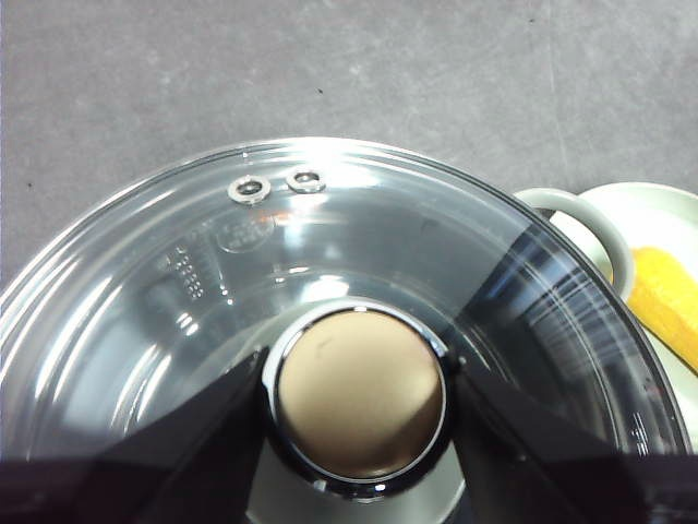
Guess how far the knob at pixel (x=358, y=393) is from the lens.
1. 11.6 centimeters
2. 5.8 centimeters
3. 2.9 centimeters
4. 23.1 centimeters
1.
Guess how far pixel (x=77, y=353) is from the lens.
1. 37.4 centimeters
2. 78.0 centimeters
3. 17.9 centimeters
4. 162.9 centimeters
3.
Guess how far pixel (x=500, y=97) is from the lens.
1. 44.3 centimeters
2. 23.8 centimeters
1.
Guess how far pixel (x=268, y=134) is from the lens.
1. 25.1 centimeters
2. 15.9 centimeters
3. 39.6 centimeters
3.
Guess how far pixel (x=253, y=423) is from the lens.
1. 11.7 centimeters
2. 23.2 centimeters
1.
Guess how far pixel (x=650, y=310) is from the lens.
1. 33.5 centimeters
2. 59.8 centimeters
1.
